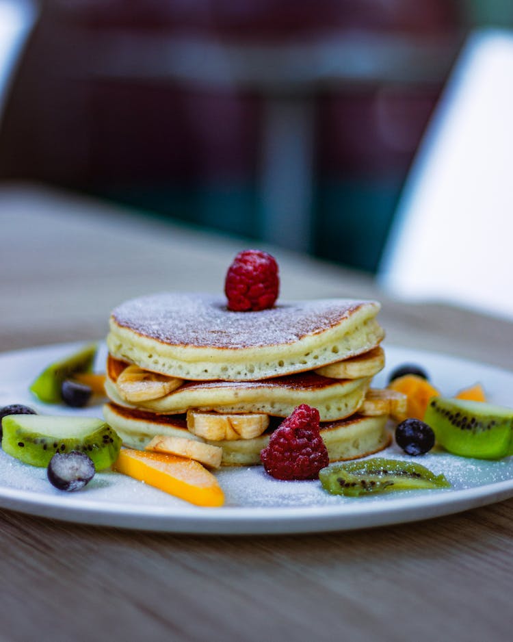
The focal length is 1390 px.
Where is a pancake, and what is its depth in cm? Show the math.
Location: (249, 450)
Endpoints: (105, 419), (388, 442)
Apparent size = sqrt((388 - 105)^2 + (442 - 419)^2) = 284 px
True size: about 10.2 cm
Distance from the camera = focal length * true size / apparent size = 1390 * 10.2 / 284 = 49.9 cm
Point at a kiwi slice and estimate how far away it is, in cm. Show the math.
Location: (377, 478)
Endpoints: (319, 478), (443, 476)
Apparent size = sqrt((443 - 319)^2 + (478 - 476)^2) = 124 px
True size: about 4.0 cm
Distance from the camera = focal length * true size / apparent size = 1390 * 4.0 / 124 = 44.8 cm
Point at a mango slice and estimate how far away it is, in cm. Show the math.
Location: (172, 476)
Endpoints: (119, 455), (223, 495)
Apparent size = sqrt((223 - 119)^2 + (495 - 455)^2) = 111 px
True size: about 3.5 cm
Distance from the camera = focal length * true size / apparent size = 1390 * 3.5 / 111 = 43.8 cm
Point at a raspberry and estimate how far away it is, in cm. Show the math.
Location: (296, 447)
Endpoints: (282, 478), (313, 408)
Apparent size = sqrt((313 - 282)^2 + (478 - 408)^2) = 77 px
True size: about 2.5 cm
Distance from the camera = focal length * true size / apparent size = 1390 * 2.5 / 77 = 45.1 cm
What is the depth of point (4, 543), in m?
0.41
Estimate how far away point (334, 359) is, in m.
0.50
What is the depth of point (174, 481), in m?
0.43
